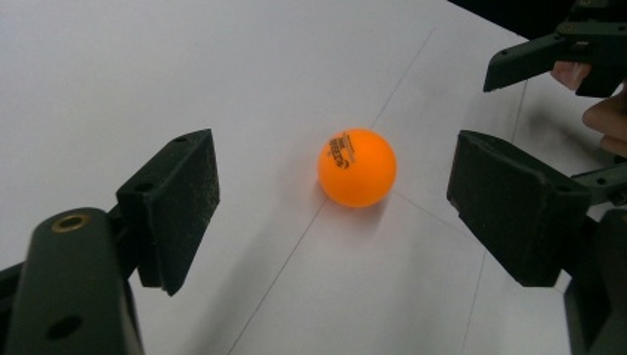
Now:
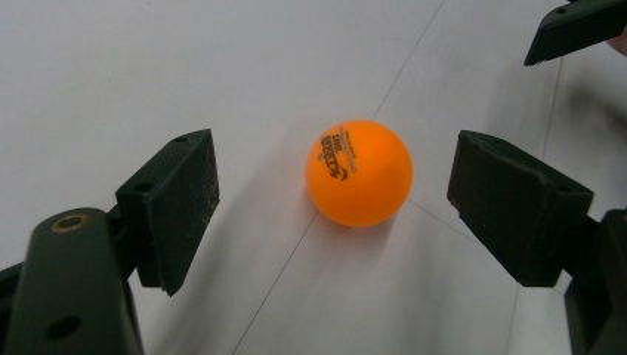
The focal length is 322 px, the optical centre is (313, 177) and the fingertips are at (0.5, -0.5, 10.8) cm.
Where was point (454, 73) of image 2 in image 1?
[434, 98]
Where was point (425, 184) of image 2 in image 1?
[409, 181]
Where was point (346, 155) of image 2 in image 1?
[348, 150]
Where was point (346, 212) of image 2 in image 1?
[348, 193]
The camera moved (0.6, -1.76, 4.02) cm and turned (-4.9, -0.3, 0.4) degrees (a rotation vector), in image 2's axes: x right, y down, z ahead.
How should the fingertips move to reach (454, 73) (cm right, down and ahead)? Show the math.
Match in image 1: (434, 98)
Lens distortion: small
With the camera's turn undone = (434, 98) rotated by (4.9, 0.3, -0.4) degrees = (438, 67)
Disparity in x = 438 - 454 = -16 px
Pixels from centre = 438 - 313 = 125 px
Depth = (focal length · move right - pixels from centre · move ahead) / disparity = (322 · 0.6 - 125 · 4.02) / (-16) = (193.2 - 502.5) / (-16) = -309.3 / (-16) = 19.3 cm
Right of the camera = (x - centre x) · depth / focal length = (454 - 313) · 19.3 / 322 = 8.5 cm
Down from the camera = (y - centre y) · depth / focal length = (73 - 177) · 19.3 / 322 = -6.2 cm
From the fingertips = (right, down, depth) - fingertips = (8.5, -6.2, 19.3) - (0.5, -0.5, 10.8) = (8.0, -5.7, 8.5) cm
Is that point where the fingertips would close? no
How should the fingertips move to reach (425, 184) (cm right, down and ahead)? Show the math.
Match in image 1: (409, 181)
Lens distortion: small
With the camera's turn undone = (409, 181) rotated by (4.9, 0.3, -0.4) degrees = (411, 153)
Disparity in y = 153 - 184 = -31 px
Pixels from centre = 153 - 177 = -24 px
Depth = (focal length · move down - pixels from centre · move ahead) / disparity = (322 · (-1.76) - (-24) · 4.02) / (-31) = (-566.72 - (-96.48)) / (-31) = -470.24 / (-31) = 15.2 cm
Right of the camera = (x - centre x) · depth / focal length = (425 - 313) · 15.2 / 322 = 5.3 cm
Down from the camera = (y - centre y) · depth / focal length = (184 - 177) · 15.2 / 322 = 0.3 cm
From the fingertips = (right, down, depth) - fingertips = (5.3, 0.3, 15.2) - (0.5, -0.5, 10.8) = (4.8, 0.8, 4.4) cm
Is that point where the fingertips would close? no
